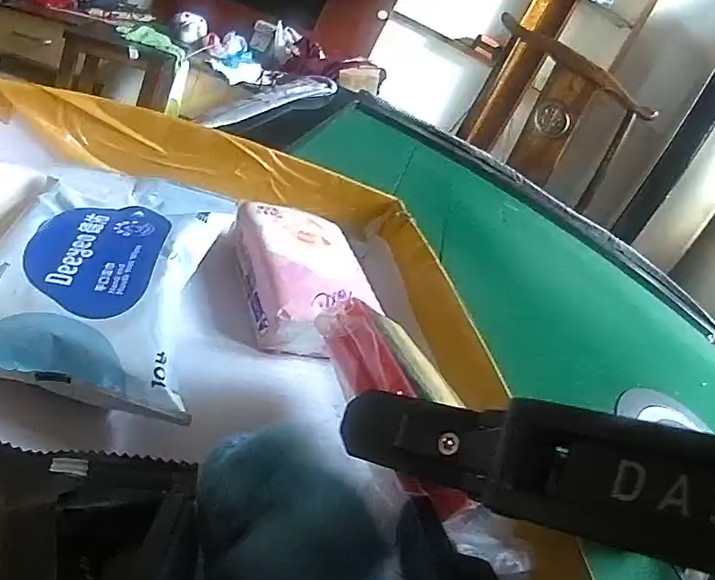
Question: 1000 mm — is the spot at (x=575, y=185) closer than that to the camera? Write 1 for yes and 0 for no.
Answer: 0

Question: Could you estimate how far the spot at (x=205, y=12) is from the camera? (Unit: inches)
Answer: Around 88.7 in

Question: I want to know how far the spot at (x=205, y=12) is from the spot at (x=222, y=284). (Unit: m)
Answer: Around 2.485 m

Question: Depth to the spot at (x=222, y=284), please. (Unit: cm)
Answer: Around 22.2 cm

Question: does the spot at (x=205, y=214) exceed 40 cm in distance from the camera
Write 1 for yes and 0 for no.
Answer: 0

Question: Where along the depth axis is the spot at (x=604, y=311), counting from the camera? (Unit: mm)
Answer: Around 482 mm

